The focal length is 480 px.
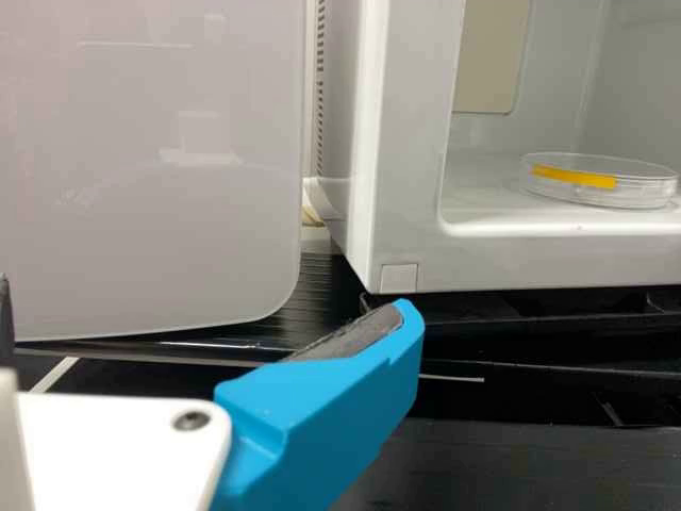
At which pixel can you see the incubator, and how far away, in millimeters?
(410, 203), 227 millimeters

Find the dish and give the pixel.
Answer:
(601, 184)

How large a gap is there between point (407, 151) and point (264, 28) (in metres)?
0.08

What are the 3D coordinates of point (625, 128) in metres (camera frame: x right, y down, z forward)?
(0.262, -0.116, 0.444)

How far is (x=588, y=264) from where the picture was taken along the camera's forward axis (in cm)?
24.8

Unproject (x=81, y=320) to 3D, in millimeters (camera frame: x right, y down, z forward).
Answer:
(-138, 35, 257)

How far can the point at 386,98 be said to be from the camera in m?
0.21

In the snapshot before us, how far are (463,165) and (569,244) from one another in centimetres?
18.4

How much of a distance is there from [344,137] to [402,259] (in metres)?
0.08

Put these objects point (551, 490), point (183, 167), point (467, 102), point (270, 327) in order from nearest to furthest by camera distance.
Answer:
point (551, 490) < point (183, 167) < point (270, 327) < point (467, 102)

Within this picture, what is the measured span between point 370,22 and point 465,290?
0.13 metres

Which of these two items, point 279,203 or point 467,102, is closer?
point 279,203

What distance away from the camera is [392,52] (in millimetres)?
205

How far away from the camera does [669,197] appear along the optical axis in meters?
0.28

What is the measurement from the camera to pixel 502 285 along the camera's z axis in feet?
0.81

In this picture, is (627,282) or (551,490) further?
(627,282)

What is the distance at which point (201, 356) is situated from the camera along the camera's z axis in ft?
0.90

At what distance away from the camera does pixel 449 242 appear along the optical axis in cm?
23.5

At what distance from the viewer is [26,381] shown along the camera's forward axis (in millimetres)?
264
